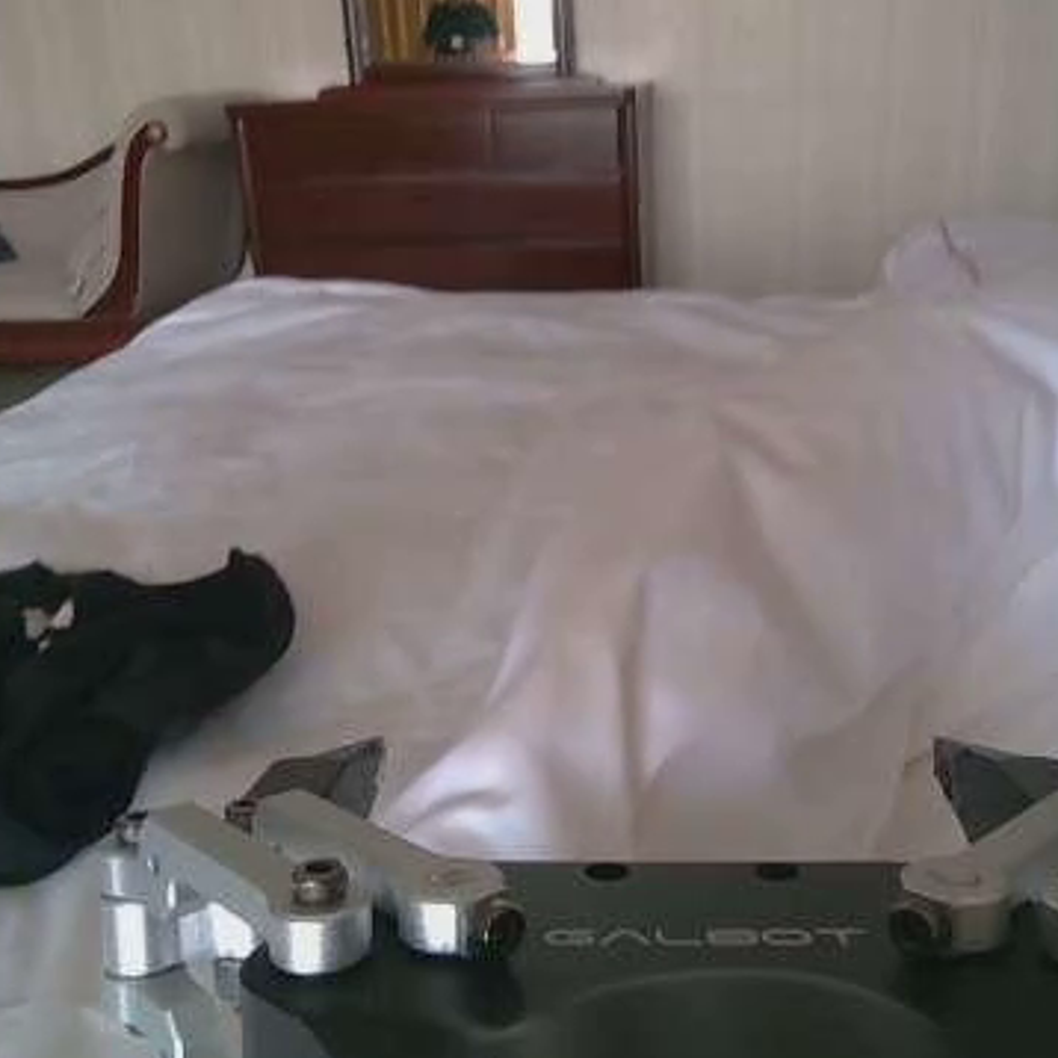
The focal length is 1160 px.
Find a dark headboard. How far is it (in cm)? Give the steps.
Location: (447, 184)
Opposite edges: (243, 183), (636, 183)
Span in pixels = 636 − 243 = 393 px
Actual span ≈ 112.9 cm
Distance = focal length × actual span ÷ span in pixels = 1160 × 112.9 ÷ 393 = 333.2 cm
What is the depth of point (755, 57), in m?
3.46
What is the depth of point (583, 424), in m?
1.15
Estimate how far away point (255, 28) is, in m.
3.60
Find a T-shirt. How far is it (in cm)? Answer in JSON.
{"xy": [459, 28], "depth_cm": 351.1}
